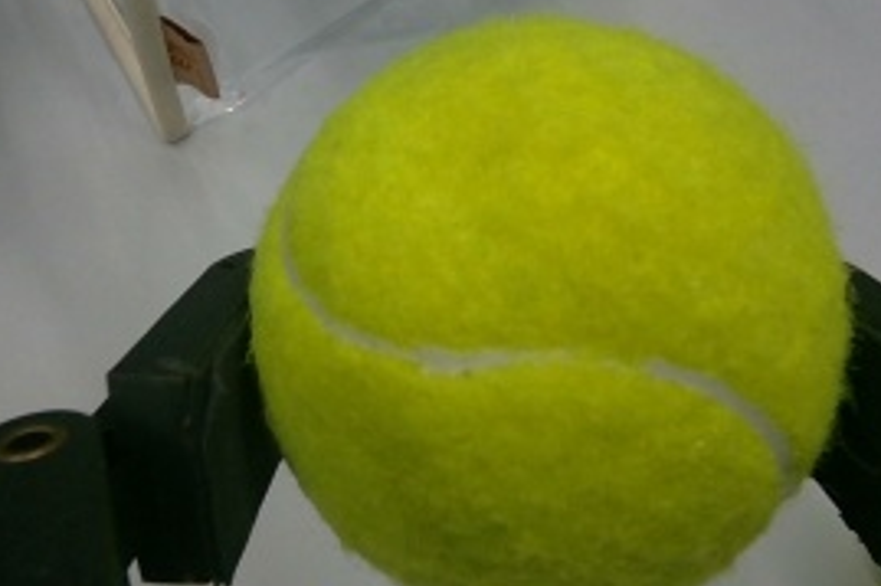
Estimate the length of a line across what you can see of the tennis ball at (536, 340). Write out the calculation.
Real size ~ 5.7 cm
Edge pixels: (383, 571), (716, 73)
Size in pixels = sqrt((716 - 383)**2 + (571 - 73)**2) = 599 px
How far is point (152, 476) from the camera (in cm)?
6.8
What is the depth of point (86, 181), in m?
0.27
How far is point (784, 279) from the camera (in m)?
0.06
